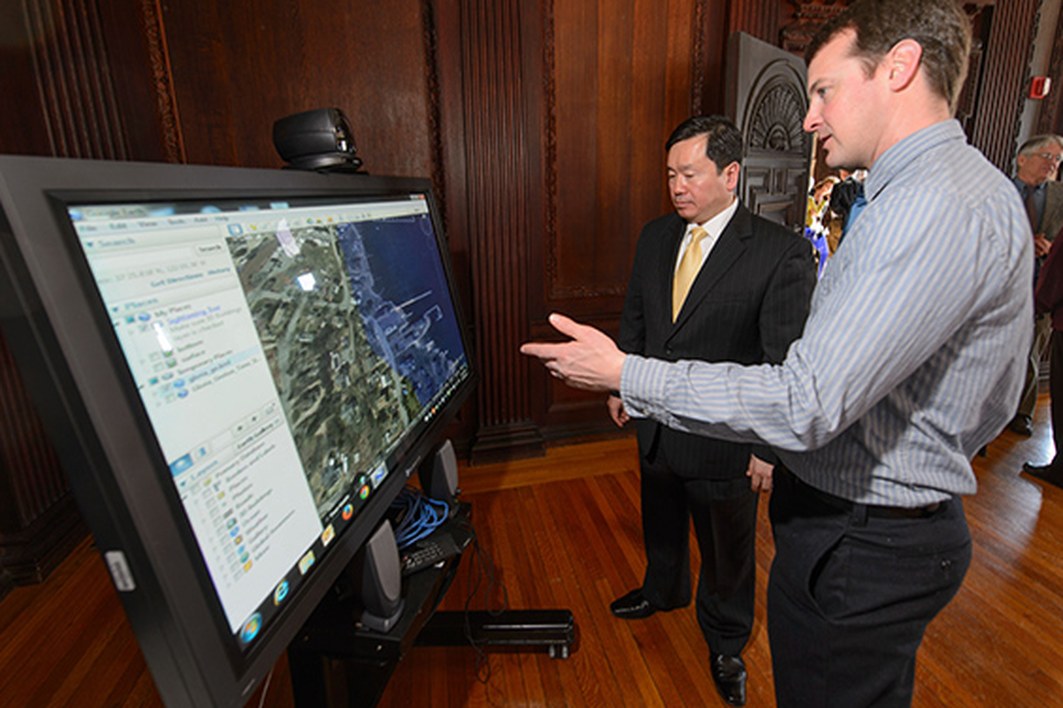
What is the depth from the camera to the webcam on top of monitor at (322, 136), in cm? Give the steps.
Edge pixels: (272, 140), (355, 140)
Physical span across the view ≈ 17.5 cm
Span in the image = 355 - 272 = 83 px
Focal length ≈ 500 px
Depth = focal length × physical span / span in the image = 500 × 17.5 / 83 = 105.4 cm
